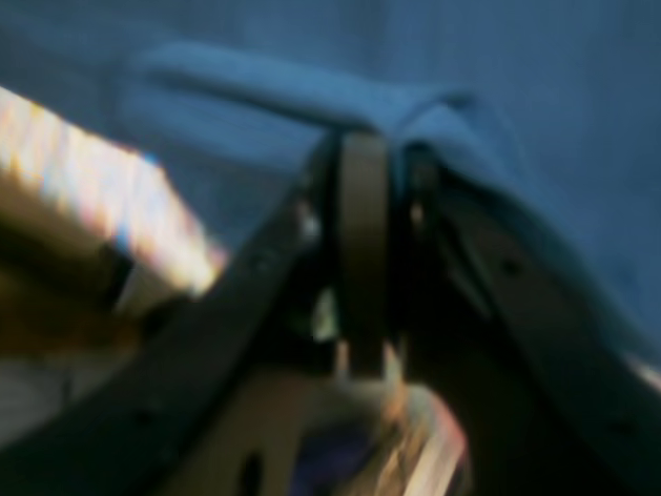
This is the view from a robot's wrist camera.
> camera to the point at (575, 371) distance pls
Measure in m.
0.062 m
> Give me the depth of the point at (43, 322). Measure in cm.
100.5 cm
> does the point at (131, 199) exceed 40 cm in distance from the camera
No
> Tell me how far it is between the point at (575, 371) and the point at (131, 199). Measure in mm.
286 mm
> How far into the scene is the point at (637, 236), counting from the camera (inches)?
6.2 in
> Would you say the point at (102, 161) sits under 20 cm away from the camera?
No
